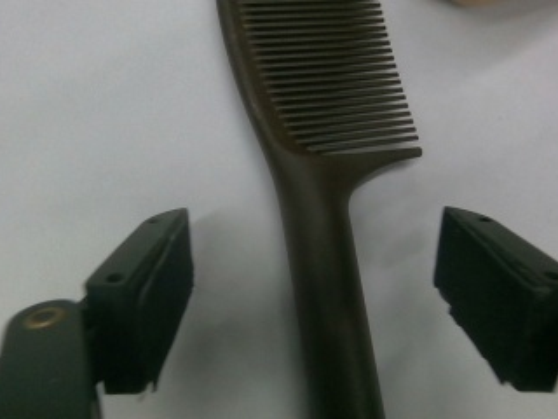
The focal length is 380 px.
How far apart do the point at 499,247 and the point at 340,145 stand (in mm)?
45

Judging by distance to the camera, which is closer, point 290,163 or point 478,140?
point 290,163

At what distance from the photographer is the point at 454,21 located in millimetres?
127

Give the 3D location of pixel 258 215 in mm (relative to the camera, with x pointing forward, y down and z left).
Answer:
(116, 2, 6)

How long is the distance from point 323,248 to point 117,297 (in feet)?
0.156

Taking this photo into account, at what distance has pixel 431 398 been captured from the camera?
0.380 feet

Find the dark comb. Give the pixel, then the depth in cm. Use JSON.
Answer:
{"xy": [318, 175], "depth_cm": 9.6}

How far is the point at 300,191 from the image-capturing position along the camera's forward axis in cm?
9.5

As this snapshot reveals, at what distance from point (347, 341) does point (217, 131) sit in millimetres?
71

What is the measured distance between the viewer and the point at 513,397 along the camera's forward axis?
0.387 feet

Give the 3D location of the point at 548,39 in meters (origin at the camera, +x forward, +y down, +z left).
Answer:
(0.130, -0.059, -0.093)

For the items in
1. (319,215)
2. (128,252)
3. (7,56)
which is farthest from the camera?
(7,56)

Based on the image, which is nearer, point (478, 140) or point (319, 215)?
point (319, 215)

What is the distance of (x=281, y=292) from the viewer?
0.376 ft

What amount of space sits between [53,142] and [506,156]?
0.143 metres

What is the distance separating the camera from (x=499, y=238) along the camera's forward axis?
0.249ft

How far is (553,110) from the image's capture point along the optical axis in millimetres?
128

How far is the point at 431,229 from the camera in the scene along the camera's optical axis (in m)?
0.120
